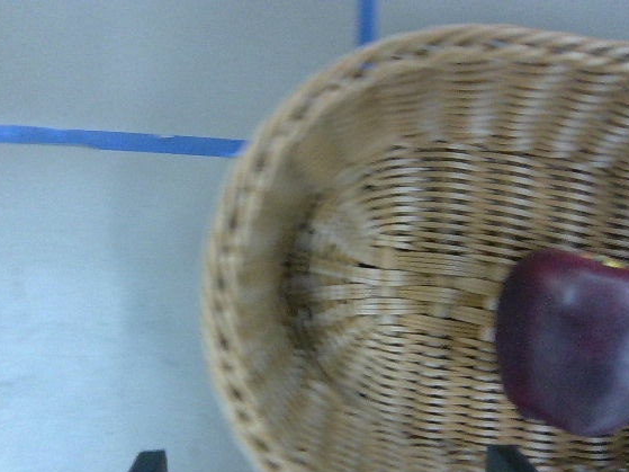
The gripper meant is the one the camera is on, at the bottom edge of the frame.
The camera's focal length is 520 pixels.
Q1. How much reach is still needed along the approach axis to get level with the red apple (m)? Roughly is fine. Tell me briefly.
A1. 0.08 meters ahead.

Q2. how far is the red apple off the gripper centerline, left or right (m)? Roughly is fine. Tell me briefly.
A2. 0.12 meters to the right, roughly.

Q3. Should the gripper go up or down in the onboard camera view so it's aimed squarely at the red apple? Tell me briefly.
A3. That's a move up.

